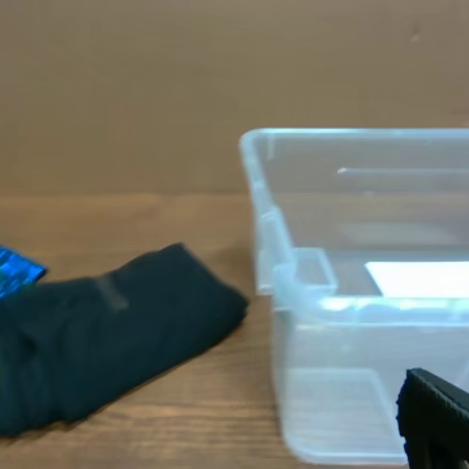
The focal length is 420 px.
Need depth of the garment at [91, 332] from the camera. Measure in inches. Number only.
12.5
Left/right offset of the garment at [91, 332] with respect to the end effector, in inches?
3.0 to the left
